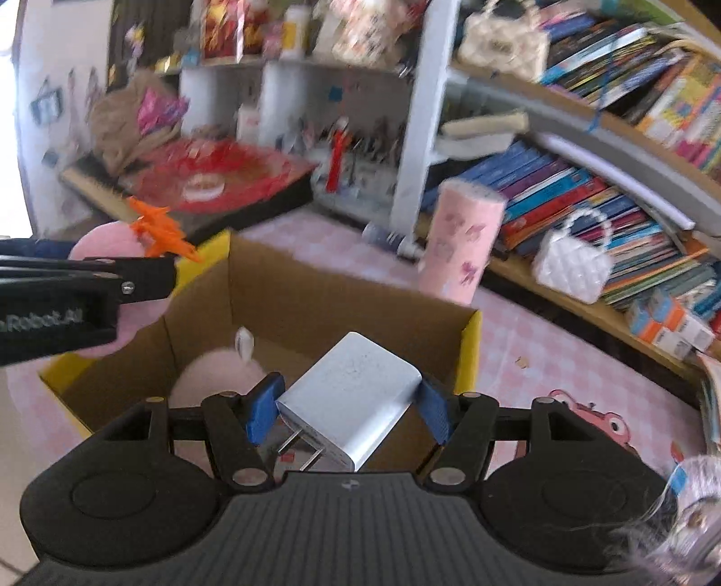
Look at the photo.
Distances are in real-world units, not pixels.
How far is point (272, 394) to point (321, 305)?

19.4 centimeters.

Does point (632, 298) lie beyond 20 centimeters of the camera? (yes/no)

Yes.

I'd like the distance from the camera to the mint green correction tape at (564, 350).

Mint green correction tape not visible.

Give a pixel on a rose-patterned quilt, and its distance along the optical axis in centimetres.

No rose-patterned quilt in view.

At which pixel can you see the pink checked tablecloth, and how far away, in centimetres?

(532, 343), 42.3 centimeters

